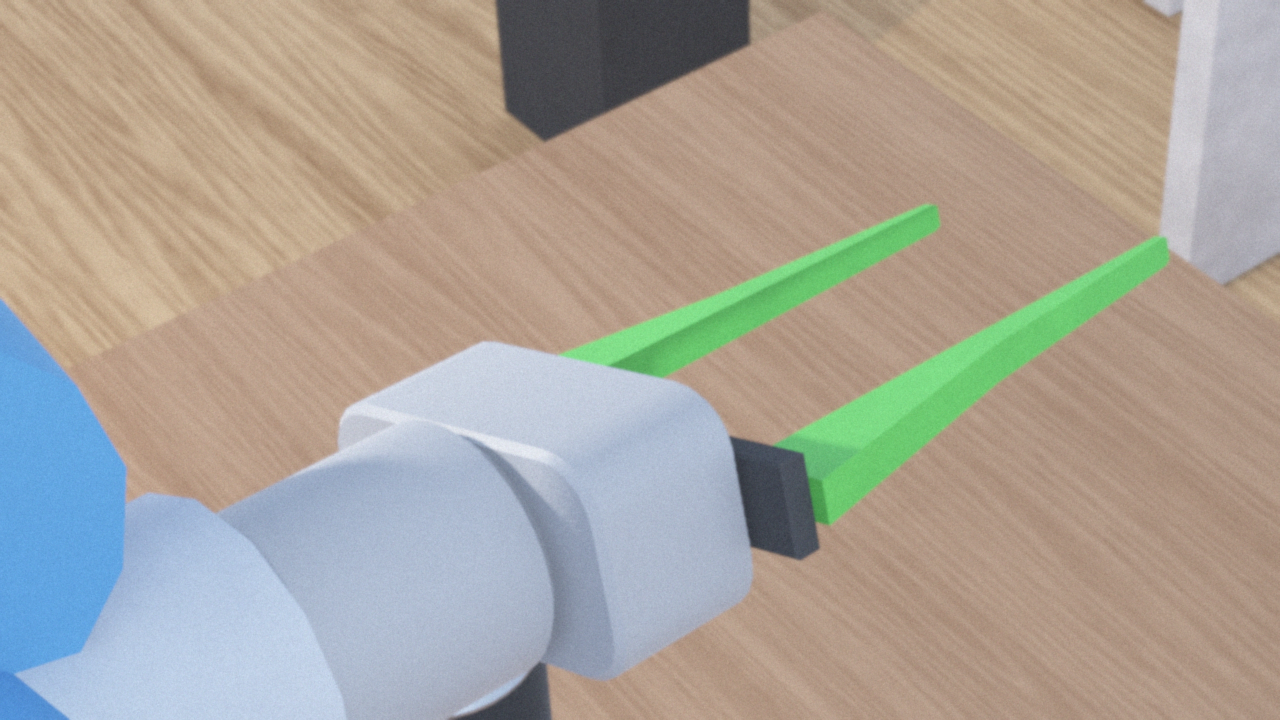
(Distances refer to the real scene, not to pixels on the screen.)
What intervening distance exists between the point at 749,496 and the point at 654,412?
23mm

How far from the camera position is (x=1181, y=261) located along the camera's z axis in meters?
0.965

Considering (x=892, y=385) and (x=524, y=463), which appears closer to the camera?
(x=524, y=463)

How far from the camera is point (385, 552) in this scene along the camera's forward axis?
446 millimetres

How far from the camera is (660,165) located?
40.10 inches

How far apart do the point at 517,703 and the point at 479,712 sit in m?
0.012

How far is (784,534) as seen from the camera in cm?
47.3

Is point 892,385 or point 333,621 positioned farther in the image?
point 892,385

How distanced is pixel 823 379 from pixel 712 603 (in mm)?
455

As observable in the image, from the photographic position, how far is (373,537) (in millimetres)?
447

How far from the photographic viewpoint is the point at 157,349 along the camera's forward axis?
37.54 inches

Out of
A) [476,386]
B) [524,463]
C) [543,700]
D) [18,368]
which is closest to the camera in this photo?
[18,368]

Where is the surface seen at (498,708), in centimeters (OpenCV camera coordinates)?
(-3.3, 8.2, 65.8)

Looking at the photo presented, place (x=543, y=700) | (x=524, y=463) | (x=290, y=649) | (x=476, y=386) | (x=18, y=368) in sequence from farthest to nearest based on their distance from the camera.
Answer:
1. (x=543, y=700)
2. (x=476, y=386)
3. (x=524, y=463)
4. (x=290, y=649)
5. (x=18, y=368)

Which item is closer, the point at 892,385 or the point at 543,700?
the point at 892,385

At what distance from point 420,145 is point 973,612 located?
156.4 centimetres

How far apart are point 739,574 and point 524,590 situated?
0.041 m

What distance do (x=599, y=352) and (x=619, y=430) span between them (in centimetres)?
8.5

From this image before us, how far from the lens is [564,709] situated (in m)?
0.824

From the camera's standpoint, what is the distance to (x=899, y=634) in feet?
2.757

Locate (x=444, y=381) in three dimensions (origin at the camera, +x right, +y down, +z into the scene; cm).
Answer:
(-3.5, 0.4, 49.7)

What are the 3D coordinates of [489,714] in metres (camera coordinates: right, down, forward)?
(-0.036, 0.084, 0.657)

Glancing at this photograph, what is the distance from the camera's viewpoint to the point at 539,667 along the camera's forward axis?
2.192 ft
